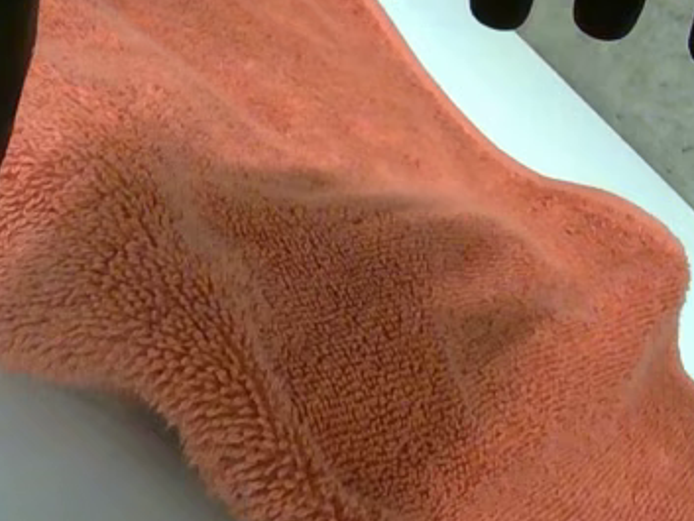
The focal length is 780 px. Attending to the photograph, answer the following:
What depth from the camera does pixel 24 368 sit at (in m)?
0.149

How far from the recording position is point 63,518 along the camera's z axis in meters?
0.137

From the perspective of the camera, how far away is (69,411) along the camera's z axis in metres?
0.150

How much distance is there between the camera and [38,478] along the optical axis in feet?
0.458

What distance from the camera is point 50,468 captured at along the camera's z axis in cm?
14.1

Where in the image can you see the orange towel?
(390,347)
